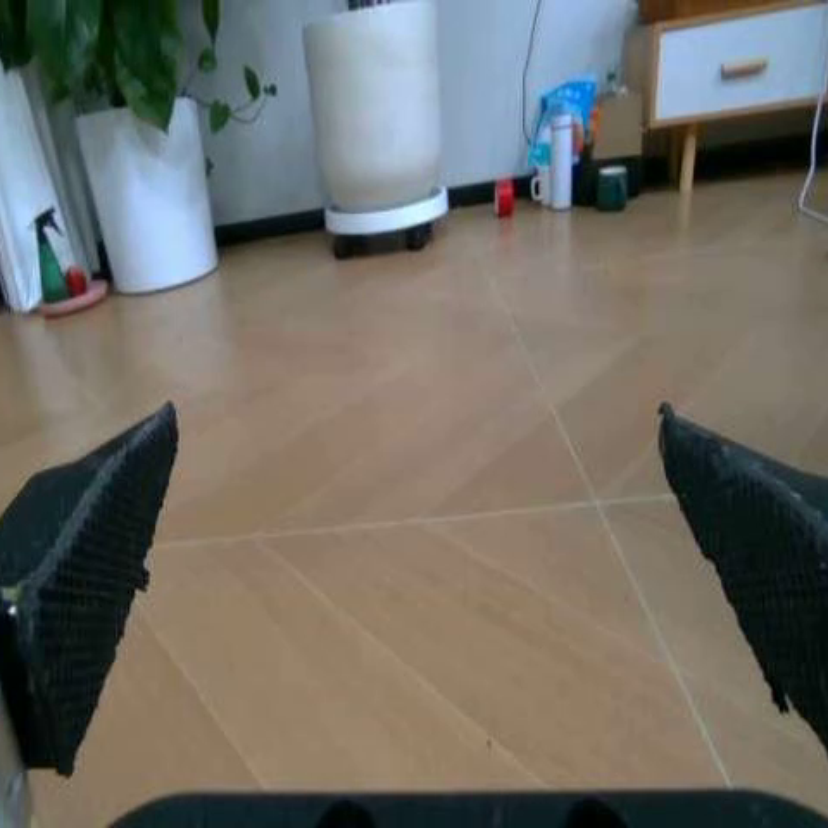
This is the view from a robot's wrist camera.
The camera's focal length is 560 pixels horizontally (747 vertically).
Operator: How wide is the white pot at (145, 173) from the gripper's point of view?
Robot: 1.1 ft
